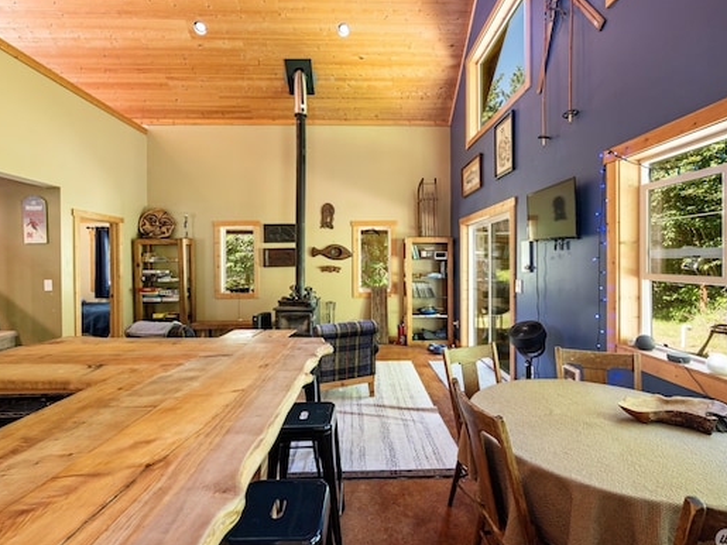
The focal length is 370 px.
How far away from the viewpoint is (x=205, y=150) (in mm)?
6340

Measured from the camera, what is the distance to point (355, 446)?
9.47 ft

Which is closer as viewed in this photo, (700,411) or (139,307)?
(700,411)

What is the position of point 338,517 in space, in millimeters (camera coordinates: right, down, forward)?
(-113, 1096, 1699)

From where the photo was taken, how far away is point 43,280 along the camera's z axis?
14.2ft

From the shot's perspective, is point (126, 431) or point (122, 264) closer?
point (126, 431)

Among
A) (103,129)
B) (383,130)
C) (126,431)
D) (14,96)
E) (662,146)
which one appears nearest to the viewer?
(126,431)

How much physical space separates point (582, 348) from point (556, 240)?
0.89 meters

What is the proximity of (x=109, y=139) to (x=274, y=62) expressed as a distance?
102 inches

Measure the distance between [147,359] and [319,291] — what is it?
15.8 feet

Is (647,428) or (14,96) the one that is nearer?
(647,428)

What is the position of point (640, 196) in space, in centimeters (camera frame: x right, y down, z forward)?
(179, -49, 237)

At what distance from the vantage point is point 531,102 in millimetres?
3422

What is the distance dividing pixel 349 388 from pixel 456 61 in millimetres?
4793

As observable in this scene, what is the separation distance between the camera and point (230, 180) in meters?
6.36

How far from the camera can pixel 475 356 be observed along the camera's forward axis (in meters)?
2.34

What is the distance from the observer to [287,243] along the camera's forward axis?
641cm

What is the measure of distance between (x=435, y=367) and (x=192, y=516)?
4.55 m

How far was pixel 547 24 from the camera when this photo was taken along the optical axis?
10.1 ft

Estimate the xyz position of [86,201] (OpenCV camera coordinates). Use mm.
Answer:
(-3563, -926, 4825)

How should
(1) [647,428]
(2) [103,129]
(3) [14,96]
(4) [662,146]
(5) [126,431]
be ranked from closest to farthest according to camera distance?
(5) [126,431] → (1) [647,428] → (4) [662,146] → (3) [14,96] → (2) [103,129]

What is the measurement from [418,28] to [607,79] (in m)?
3.34

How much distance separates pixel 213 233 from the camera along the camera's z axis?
6357 mm
